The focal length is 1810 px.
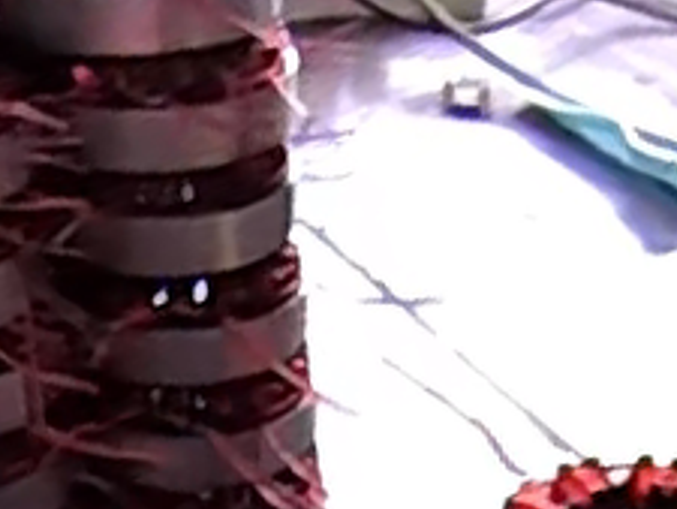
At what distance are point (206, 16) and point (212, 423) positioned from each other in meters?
0.144

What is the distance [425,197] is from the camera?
974 millimetres

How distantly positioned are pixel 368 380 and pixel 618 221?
0.763 feet

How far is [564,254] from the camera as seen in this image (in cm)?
94.2

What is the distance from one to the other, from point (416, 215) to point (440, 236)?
0.067 feet

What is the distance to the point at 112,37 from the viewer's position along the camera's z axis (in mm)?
544

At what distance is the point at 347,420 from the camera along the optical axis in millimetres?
747

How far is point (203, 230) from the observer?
597 mm

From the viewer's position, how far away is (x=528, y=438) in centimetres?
73.6

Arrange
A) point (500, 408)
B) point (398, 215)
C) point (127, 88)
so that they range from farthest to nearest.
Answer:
point (398, 215)
point (500, 408)
point (127, 88)

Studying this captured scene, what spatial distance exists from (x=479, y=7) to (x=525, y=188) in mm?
231

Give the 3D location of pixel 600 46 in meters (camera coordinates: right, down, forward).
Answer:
(0.165, -0.131, 1.179)

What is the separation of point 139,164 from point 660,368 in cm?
37.6

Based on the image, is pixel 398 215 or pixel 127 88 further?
pixel 398 215

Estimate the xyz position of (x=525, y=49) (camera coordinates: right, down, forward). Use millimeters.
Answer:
(118, -130, 1181)

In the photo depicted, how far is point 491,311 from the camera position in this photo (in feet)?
2.976

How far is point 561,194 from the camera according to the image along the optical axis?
3.212 feet

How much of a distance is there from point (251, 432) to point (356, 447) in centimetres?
14.1

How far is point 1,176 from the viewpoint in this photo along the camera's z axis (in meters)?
0.528

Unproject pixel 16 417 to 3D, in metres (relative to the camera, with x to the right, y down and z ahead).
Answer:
(-0.099, 0.050, 0.552)

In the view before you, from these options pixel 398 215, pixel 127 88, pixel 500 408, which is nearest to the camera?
pixel 127 88

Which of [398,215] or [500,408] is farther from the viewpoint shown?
[398,215]
